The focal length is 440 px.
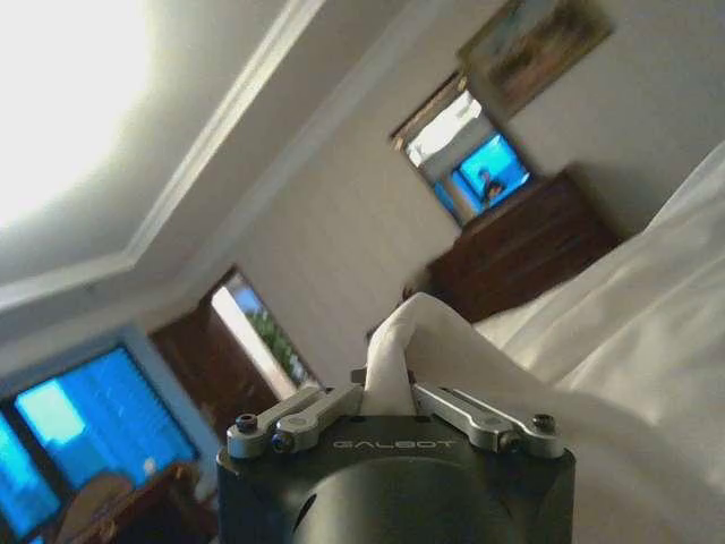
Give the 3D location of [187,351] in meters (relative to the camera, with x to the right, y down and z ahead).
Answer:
(-1.895, 0.853, 4.924)

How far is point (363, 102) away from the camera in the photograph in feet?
11.733

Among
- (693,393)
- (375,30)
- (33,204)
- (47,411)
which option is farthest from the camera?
(47,411)

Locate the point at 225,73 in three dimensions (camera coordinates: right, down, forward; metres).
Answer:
(-0.817, -1.257, 2.736)

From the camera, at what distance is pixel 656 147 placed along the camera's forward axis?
107.93 inches

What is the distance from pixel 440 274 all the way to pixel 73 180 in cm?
245.8

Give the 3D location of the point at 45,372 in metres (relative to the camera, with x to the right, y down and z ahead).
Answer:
(-3.183, 0.990, 4.482)

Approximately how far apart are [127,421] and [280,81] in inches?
161.79

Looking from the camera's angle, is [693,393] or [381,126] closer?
[693,393]

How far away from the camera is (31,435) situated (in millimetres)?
4377

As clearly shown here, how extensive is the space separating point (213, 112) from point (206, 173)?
58.2cm

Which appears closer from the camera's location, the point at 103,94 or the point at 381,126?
the point at 103,94

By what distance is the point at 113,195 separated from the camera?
10.236 feet

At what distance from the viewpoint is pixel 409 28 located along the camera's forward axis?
323.1cm

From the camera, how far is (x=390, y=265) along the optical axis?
3914 millimetres

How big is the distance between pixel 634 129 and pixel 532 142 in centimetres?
60.8

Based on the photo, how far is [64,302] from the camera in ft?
12.546

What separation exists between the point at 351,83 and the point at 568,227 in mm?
2012

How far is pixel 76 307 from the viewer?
13.486 feet

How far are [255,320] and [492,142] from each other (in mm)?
3182

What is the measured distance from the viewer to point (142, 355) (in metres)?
4.885

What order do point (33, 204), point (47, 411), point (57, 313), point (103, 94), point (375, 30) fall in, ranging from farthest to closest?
point (47, 411), point (57, 313), point (375, 30), point (33, 204), point (103, 94)
